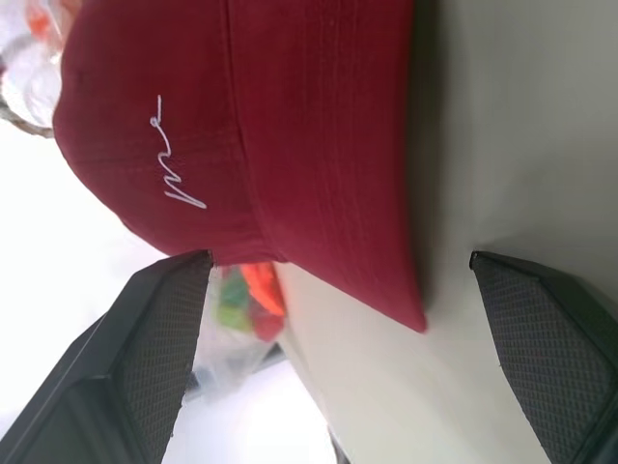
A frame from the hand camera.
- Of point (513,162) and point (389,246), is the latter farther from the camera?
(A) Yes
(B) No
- (A) Yes
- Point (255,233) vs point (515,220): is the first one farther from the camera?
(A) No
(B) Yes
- (B) Yes
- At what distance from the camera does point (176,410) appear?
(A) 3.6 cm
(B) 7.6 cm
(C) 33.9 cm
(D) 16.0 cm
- (B) 7.6 cm
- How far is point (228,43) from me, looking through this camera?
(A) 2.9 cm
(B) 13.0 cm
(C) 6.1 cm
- (B) 13.0 cm
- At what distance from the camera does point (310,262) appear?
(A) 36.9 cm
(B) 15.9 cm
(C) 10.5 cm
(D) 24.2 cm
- (B) 15.9 cm
